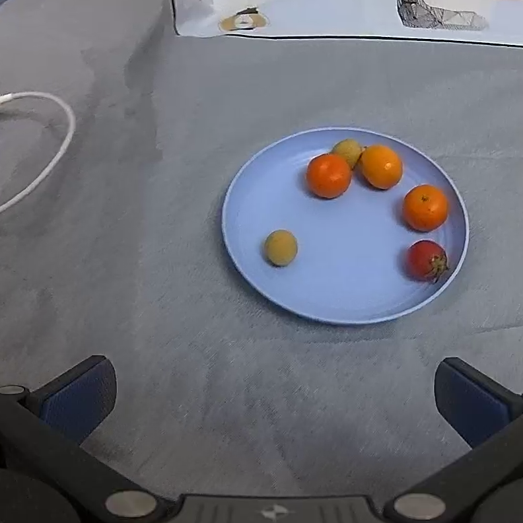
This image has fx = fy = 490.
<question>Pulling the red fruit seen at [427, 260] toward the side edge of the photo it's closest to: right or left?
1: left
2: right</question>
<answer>2</answer>
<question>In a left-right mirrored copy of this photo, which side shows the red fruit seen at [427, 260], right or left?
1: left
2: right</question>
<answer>1</answer>
